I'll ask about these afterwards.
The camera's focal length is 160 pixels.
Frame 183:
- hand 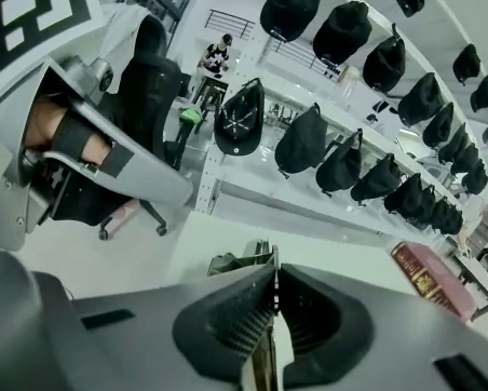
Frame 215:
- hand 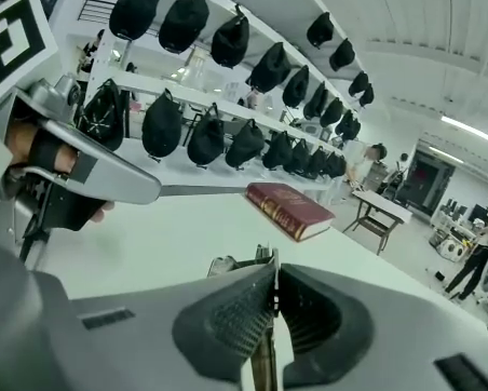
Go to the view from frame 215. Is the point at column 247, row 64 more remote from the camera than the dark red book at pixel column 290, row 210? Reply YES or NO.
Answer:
YES
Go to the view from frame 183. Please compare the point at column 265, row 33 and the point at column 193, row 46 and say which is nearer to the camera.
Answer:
The point at column 265, row 33
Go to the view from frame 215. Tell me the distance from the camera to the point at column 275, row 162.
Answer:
Around 94.3cm
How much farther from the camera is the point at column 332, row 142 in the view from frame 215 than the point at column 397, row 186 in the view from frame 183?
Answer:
94.6cm
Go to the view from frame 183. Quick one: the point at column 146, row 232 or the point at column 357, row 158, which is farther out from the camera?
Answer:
The point at column 146, row 232
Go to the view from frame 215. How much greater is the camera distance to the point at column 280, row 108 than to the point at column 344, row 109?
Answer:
Around 247.6cm
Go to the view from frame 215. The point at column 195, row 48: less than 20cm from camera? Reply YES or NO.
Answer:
NO
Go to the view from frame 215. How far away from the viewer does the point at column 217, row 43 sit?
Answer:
Around 49.7cm
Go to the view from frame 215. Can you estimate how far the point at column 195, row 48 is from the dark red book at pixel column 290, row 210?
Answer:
Around 69.4cm
